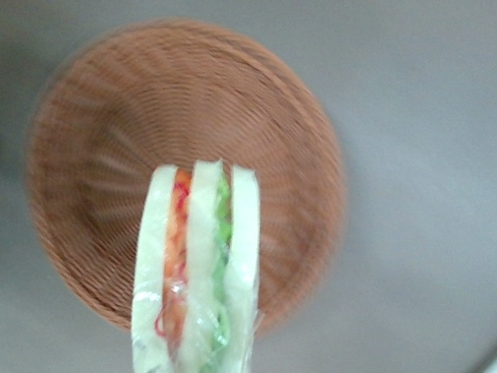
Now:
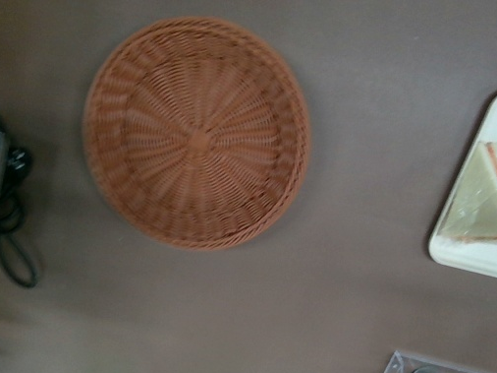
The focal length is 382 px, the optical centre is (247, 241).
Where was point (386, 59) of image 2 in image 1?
[467, 165]
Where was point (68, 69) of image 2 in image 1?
[40, 44]
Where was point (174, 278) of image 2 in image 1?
[104, 347]
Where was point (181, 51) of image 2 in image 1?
[193, 68]
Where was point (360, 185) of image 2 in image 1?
[380, 313]
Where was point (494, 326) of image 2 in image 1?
out of view
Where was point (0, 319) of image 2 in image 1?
out of view
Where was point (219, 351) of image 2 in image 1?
out of view
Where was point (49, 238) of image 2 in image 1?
out of view
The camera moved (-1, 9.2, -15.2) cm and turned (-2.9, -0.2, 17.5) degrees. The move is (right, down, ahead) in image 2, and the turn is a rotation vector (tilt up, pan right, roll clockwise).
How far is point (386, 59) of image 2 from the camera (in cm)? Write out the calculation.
Same point in image 1: (467, 165)
Lens distortion: small
With the camera's turn undone = (467, 165) rotated by (2.9, 0.2, -17.5) degrees = (436, 80)
Disparity in x = 436 - 386 = 50 px
Pixels from centre = 436 - 247 = 189 px
Depth = (focal length * move right - pixels from centre * move ahead) / disparity = (382 * (-1) - 189 * (-15.2)) / 50 = (-382 - (-2872.8)) / 50 = 2490.8 / 50 = 49.8 cm
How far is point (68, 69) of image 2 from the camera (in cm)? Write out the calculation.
Same point in image 1: (40, 44)
Lens distortion: small
With the camera's turn undone = (40, 44) rotated by (2.9, 0.2, -17.5) degrees = (-17, 93)
Disparity in x = -17 - 68 = -85 px
Pixels from centre = -17 - 247 = -264 px
Depth = (focal length * move right - pixels from centre * move ahead) / disparity = (382 * (-1) - (-264) * (-15.2)) / (-85) = (-382 - 4012.8) / (-85) = -4394.8 / (-85) = 51.7 cm
